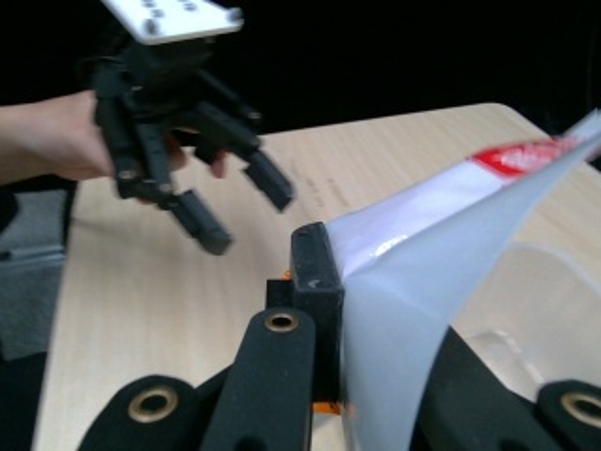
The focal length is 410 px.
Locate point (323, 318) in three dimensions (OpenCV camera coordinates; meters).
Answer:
(0.004, 0.018, 0.079)

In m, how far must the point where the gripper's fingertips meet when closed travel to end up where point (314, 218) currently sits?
0.319

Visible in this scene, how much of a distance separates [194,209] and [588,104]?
140.3 centimetres

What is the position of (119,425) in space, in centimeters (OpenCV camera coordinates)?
(-2.3, 2.6, 5.1)

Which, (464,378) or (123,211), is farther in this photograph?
(123,211)

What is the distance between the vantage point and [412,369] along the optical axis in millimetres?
59

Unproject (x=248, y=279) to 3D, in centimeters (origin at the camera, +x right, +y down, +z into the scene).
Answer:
(-4.7, 4.9, 37.2)

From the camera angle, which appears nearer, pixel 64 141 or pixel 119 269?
pixel 64 141

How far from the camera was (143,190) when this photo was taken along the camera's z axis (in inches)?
8.91

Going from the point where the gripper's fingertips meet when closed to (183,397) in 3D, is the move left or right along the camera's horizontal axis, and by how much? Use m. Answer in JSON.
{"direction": "left", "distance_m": 0.021}

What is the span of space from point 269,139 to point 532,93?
1005mm

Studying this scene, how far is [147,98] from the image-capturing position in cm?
24.2

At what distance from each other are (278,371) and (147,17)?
0.206 m

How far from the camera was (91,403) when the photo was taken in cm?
28.8

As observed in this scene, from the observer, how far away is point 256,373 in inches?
2.31

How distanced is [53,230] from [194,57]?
4.422 feet

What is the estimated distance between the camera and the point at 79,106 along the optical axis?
0.264m

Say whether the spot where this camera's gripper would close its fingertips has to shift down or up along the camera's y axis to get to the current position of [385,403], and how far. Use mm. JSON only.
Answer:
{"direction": "down", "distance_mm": 18}

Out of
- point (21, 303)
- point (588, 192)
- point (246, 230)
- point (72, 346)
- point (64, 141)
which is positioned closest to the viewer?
point (64, 141)

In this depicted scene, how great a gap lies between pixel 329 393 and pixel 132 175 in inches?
7.16

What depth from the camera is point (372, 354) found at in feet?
0.222

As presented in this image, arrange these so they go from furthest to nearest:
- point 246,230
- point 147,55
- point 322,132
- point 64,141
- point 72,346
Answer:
point 322,132 → point 246,230 → point 72,346 → point 64,141 → point 147,55

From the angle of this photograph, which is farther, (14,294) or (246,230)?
(14,294)

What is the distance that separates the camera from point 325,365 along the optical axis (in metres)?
0.080

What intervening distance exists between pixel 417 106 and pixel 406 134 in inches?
22.60

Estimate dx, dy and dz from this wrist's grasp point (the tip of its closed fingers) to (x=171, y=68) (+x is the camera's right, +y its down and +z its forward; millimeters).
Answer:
(-79, -100, 121)

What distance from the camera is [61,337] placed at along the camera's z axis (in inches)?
12.87
